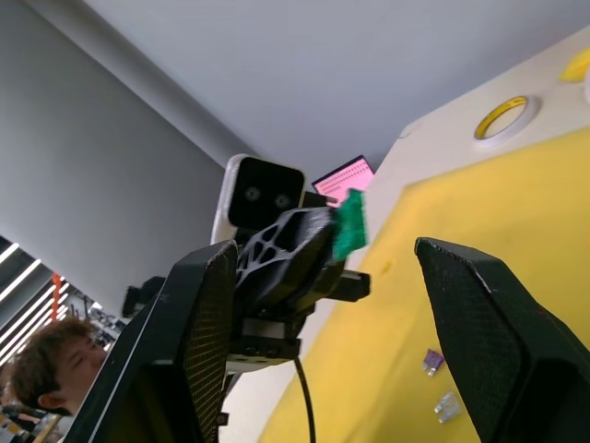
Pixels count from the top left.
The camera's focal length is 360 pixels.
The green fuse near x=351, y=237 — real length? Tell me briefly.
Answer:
Somewhere around 18 mm.
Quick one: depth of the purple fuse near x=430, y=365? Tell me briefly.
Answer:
About 285 mm from the camera.
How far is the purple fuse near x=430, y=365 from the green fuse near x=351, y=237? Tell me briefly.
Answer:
approx 235 mm
